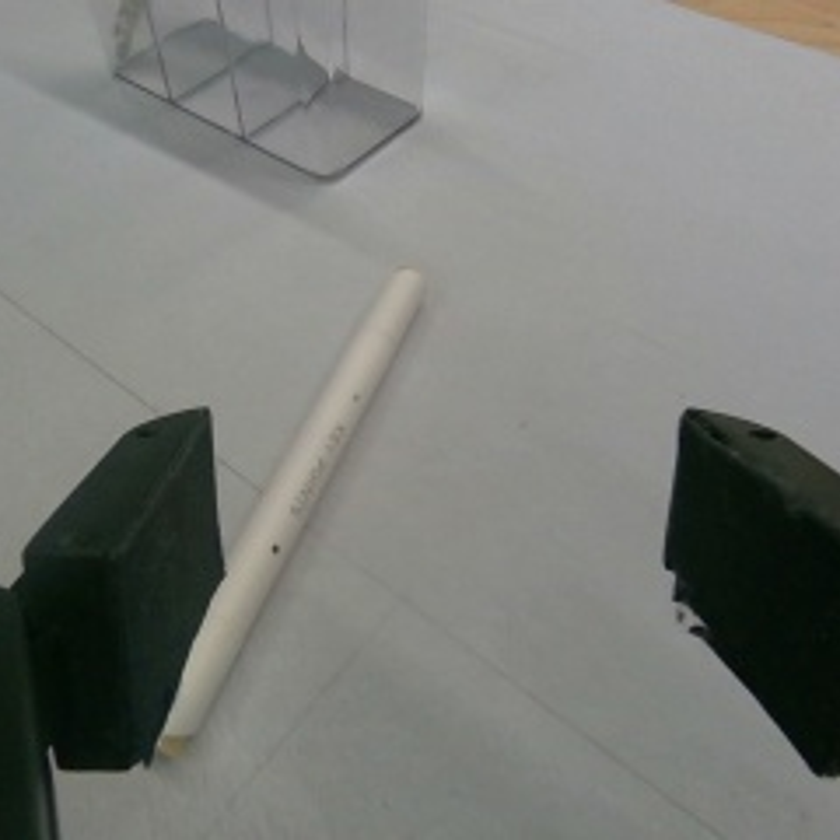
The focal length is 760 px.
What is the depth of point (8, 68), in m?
0.323
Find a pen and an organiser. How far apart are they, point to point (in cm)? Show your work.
Pen: pixel (327, 435), depth ≈ 19.6 cm
Organiser: pixel (271, 78), depth ≈ 25.5 cm
Difference in the image plane ≈ 12.1 cm
Depth difference = 25.5 − 19.6 = 5.9 cm
Distance = √(difference in the image plane² + depth difference²) = √(12.1² + 5.9²) = 13.5 cm
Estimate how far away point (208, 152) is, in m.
0.284
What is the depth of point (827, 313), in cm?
23.0
